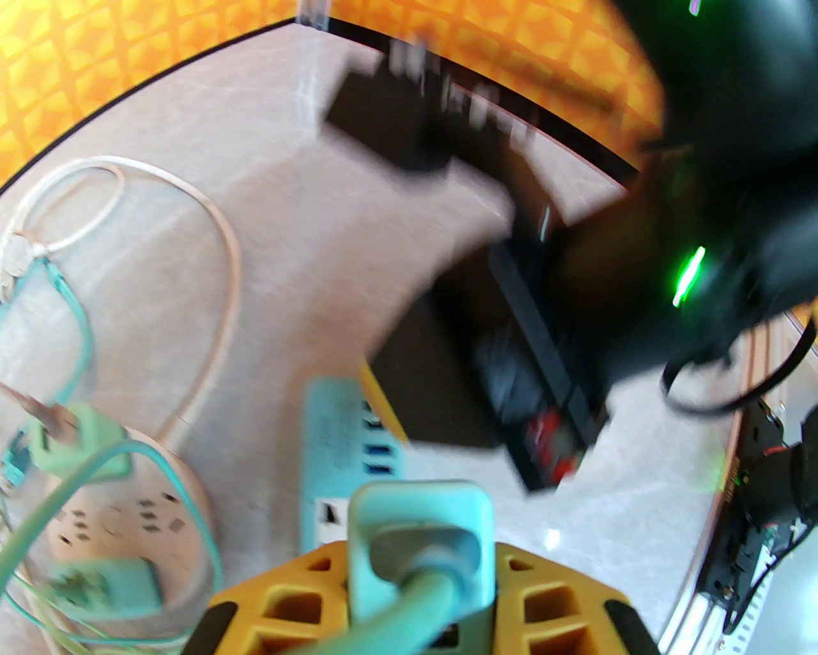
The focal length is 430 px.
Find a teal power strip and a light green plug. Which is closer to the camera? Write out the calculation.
Teal power strip: at (347, 451), depth ≈ 19.6 cm
Light green plug: at (55, 458), depth ≈ 12.3 cm
Comparison: 12.3 < 19.6
Answer: light green plug
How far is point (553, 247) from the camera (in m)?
0.116
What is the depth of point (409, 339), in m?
0.141
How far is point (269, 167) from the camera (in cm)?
31.3
